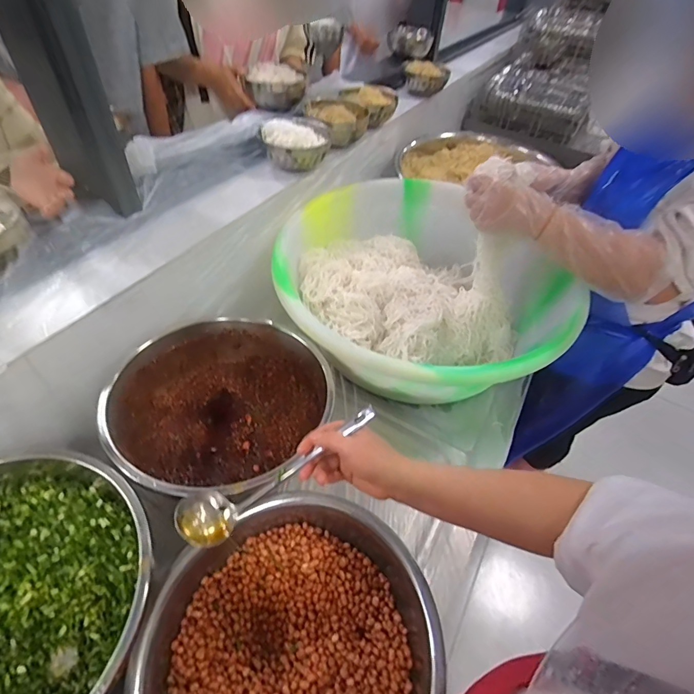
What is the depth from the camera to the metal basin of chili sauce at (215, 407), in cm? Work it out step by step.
Edges: (97, 407), (332, 407)
True span across the line of sight ≈ 39.6 cm
Apparent span = 332 - 97 = 235 px
Focal length ≈ 410 px
Depth = focal length × true span / apparent span = 410 × 39.6 / 235 = 69.1 cm
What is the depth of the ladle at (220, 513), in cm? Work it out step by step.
Edges: (174, 516), (374, 417)
True span across the line of sight ≈ 25.1 cm
Apparent span = √((374 - 174)² + (516 - 417)²) = 223 px
Depth = focal length × true span / apparent span = 410 × 25.1 / 223 = 46.1 cm
